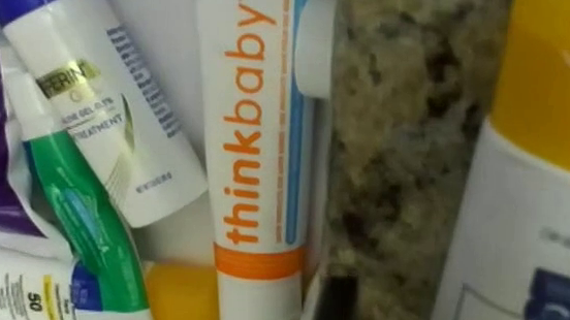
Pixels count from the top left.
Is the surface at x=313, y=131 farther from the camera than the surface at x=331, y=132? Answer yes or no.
yes
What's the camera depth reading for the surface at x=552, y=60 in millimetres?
110 millimetres
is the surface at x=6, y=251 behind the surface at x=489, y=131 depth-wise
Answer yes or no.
yes
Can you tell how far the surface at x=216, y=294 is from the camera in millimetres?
331 millimetres
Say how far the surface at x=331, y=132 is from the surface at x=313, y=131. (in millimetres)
128 millimetres
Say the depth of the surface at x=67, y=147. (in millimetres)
313 millimetres
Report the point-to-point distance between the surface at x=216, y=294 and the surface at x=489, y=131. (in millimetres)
224 millimetres
